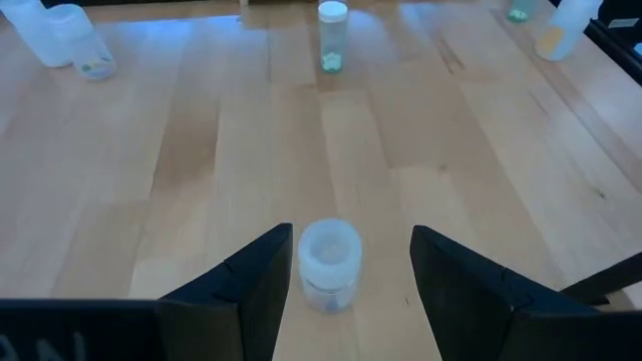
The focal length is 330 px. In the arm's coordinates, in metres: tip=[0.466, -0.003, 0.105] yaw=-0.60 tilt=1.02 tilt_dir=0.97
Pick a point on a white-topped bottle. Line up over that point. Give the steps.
White-topped bottle: at (27, 28)
Where the gripper would land: (341, 329)
Error right in the image ~ -0.293 m
Error up in the image ~ 0.254 m
Image right, in the arm's axes = (cos(yaw), sin(yaw)) = (cos(-0.60), sin(-0.60)) = (0.825, -0.565)
Image up, in the arm's axes = (-sin(yaw), cos(yaw)) = (0.565, 0.825)
Move = error right * image right + error up * image up = -0.293 * (0.825, -0.565) + 0.254 * (0.565, 0.825) = (-0.098, 0.375) m
New position = tip + move = (0.466, -0.003) + (-0.098, 0.375) = (0.368, 0.372) m
Length of the move = sqrt((-0.098)**2 + 0.375**2) = 0.388 m
Lined up before the move (within 0.02 m)? 0.388 >= 0.02, so no
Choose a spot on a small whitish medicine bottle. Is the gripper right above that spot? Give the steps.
Small whitish medicine bottle: at (331, 240)
Where the gripper would land: (341, 329)
Error right in the image ~ -0.007 m
Error up in the image ~ 0.028 m
Image right, in the arm's axes = (cos(yaw), sin(yaw)) = (cos(-0.60), sin(-0.60)) = (0.825, -0.565)
Image up, in the arm's axes = (-sin(yaw), cos(yaw)) = (0.565, 0.825)
Move = error right * image right + error up * image up = -0.007 * (0.825, -0.565) + 0.028 * (0.565, 0.825) = (0.010, 0.027) m
New position = tip + move = (0.466, -0.003) + (0.010, 0.027) = (0.476, 0.024) m
Length of the move = sqrt(0.010**2 + 0.027**2) = 0.029 m
Lined up (within 0.02 m)? 0.029 >= 0.02, so no
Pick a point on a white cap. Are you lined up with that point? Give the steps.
White cap: at (70, 21)
Where the gripper would land: (341, 329)
Error right in the image ~ -0.245 m
Error up in the image ~ 0.249 m
Image right, in the arm's axes = (cos(yaw), sin(yaw)) = (cos(-0.60), sin(-0.60)) = (0.825, -0.565)
Image up, in the arm's axes = (-sin(yaw), cos(yaw)) = (0.565, 0.825)
Move = error right * image right + error up * image up = -0.245 * (0.825, -0.565) + 0.249 * (0.565, 0.825) = (-0.061, 0.344) m
New position = tip + move = (0.466, -0.003) + (-0.061, 0.344) = (0.405, 0.341) m
Length of the move = sqrt((-0.061)**2 + 0.344**2) = 0.349 m
Lined up (within 0.02 m)? 0.349 >= 0.02, so no
